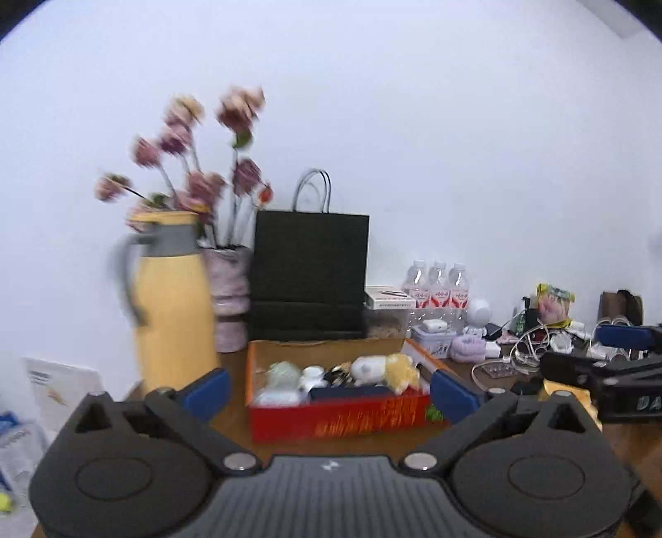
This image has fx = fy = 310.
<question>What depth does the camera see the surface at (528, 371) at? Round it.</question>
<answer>Roughly 25 inches</answer>
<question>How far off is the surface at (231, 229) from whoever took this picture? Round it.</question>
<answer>Roughly 24 inches</answer>
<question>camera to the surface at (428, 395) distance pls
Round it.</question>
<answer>Roughly 17 inches</answer>
